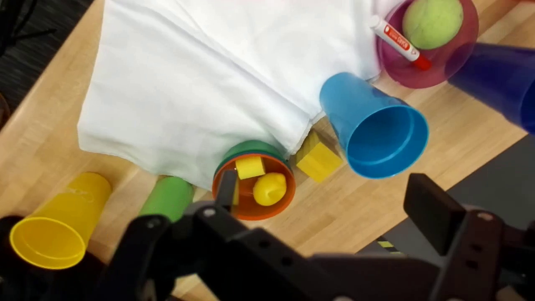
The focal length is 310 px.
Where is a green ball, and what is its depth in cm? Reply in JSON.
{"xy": [432, 23], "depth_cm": 34.8}
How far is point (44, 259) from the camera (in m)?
0.419
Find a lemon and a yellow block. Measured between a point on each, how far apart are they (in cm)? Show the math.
Lemon: at (270, 189), depth ≈ 45.1 cm
Yellow block: at (319, 161), depth ≈ 44.6 cm
Offset in the image plane ≈ 8.3 cm
Depth offset = 45.1 − 44.6 = 0.5 cm
Total distance = √(offset in the image plane² + depth offset²) = √(8.3² + 0.5²) = 8.3 cm
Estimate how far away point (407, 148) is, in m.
0.346
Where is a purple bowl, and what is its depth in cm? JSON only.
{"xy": [439, 77], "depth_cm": 40.2}
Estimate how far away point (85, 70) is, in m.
0.410
